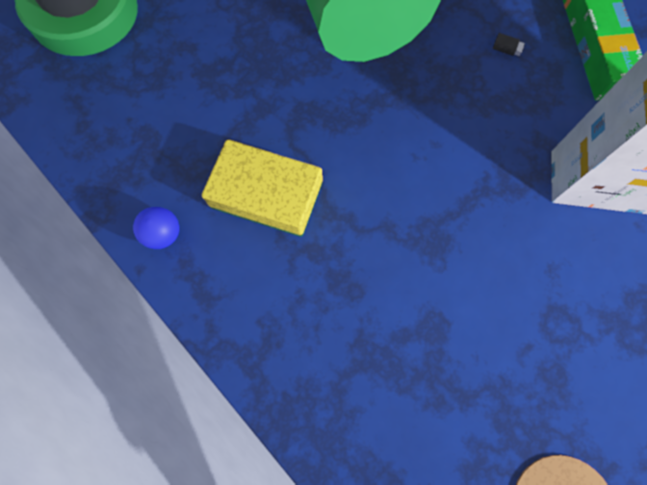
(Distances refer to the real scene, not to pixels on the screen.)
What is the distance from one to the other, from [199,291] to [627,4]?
0.64m

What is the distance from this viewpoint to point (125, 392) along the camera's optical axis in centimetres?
66.0

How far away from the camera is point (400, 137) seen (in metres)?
0.52

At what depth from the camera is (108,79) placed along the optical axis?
1.814 feet

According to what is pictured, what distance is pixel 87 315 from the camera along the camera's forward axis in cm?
76.5

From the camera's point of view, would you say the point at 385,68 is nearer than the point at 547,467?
No

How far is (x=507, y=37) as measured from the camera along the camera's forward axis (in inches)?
21.39

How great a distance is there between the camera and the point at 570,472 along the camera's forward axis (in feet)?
1.36

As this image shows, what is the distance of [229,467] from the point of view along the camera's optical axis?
786 mm

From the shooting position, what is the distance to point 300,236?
1.607ft

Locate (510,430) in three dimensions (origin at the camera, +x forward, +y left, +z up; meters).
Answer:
(0.431, -0.180, -0.181)

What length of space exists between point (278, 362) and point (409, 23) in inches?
12.86

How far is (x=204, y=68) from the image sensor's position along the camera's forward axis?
1.819 feet

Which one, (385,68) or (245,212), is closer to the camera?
(245,212)

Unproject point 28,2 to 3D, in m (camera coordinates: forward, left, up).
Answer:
(0.543, 0.336, 0.275)

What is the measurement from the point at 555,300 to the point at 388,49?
302 mm

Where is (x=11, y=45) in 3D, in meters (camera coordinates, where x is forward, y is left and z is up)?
(0.569, 0.372, 0.235)

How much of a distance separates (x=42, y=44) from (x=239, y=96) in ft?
0.80

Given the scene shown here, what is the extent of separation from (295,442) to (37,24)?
0.53 metres

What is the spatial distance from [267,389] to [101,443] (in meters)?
0.20
